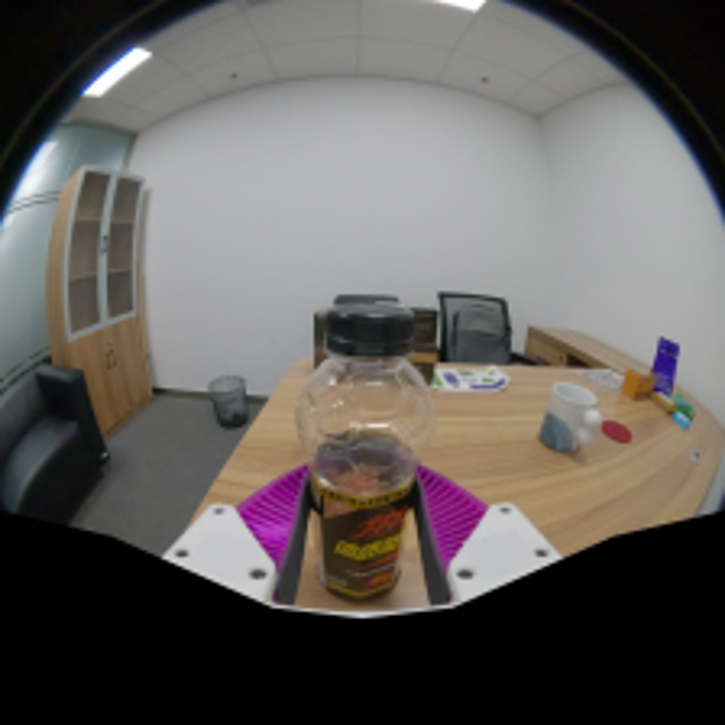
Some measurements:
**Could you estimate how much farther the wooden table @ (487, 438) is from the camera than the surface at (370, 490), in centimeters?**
29.6 centimetres

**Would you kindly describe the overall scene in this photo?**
This is a fisheye view of an office with white walls, a grey floor and a light wood desk. A clear bottle with a dark cap and a dark label is between the gripper's jaws in the foreground, while a mug and various small items sit on the desk. A tall wooden cabinet, a black armchair and a mesh bin are on the left, with a dark office chair behind the desk.

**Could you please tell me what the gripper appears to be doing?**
Gripping a bottle

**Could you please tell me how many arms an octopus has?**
Eight

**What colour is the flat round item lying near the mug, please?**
Red

